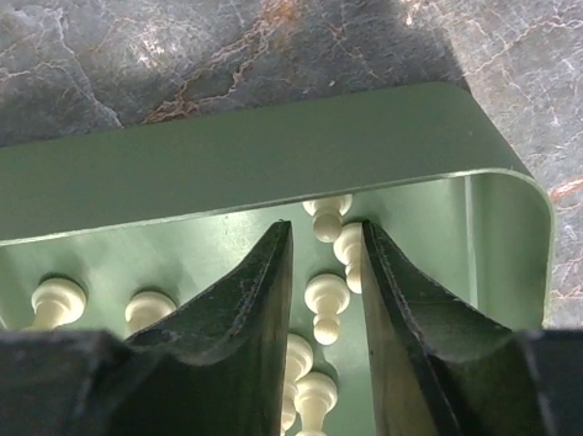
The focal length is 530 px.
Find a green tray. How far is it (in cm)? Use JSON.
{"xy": [133, 208], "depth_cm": 10.9}
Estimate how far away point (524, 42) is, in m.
0.148
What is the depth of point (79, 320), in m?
0.195
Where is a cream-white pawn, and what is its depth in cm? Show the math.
Location: (326, 297)
Endpoints: (327, 275), (327, 344)
Size in pixels = 344 - 275 = 69 px
True size ≈ 2.3 cm
Distance = focal length × true size / size in pixels = 530 × 2.3 / 69 = 17.7 cm
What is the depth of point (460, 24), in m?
0.146
